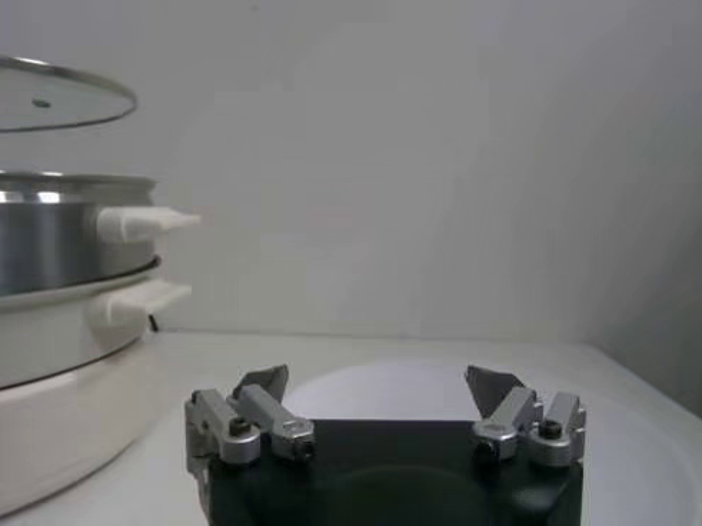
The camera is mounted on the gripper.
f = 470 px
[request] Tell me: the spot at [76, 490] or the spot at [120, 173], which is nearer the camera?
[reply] The spot at [76, 490]
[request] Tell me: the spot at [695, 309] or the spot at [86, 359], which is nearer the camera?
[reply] The spot at [86, 359]
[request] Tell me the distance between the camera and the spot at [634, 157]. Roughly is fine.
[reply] Approximately 0.65 meters
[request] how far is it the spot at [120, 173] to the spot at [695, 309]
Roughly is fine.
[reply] Approximately 0.87 meters
